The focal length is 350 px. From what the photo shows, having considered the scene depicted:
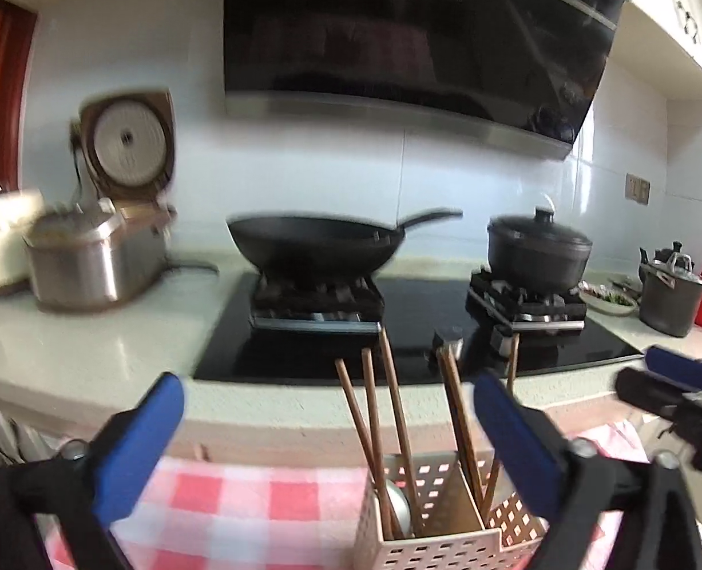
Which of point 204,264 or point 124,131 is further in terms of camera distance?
point 204,264

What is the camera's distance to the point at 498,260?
0.672 meters

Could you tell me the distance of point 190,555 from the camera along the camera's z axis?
24.9cm

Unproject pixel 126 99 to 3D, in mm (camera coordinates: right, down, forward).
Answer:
(-494, -414, 588)

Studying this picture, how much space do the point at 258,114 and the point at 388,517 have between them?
78.4 cm

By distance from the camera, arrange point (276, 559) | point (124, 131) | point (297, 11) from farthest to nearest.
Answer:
1. point (124, 131)
2. point (297, 11)
3. point (276, 559)

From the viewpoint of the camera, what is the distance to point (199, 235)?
0.862 meters

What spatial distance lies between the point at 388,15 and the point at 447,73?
187mm

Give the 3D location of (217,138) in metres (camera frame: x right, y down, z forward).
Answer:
(-0.329, -0.368, 0.784)

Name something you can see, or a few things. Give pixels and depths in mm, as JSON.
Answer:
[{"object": "lidded black pot", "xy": [539, 252], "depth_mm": 587}, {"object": "pale counter", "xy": [44, 347], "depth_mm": 388}, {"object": "pink-and-white checked cloth", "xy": [239, 524], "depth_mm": 302}, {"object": "metal spoon", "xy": [396, 501], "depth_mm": 230}, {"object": "white perforated utensil caddy", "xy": [436, 564], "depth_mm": 194}, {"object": "rice cooker", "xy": [96, 267], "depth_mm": 486}]

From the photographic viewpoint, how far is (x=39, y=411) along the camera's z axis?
311 millimetres

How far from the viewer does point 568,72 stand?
0.629 metres

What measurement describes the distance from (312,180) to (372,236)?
0.865ft

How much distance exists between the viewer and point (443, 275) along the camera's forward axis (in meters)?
0.919

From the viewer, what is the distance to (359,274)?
56.9 cm

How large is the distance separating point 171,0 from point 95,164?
497mm

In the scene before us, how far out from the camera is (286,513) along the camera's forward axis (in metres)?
0.329

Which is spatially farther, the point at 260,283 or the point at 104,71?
the point at 104,71
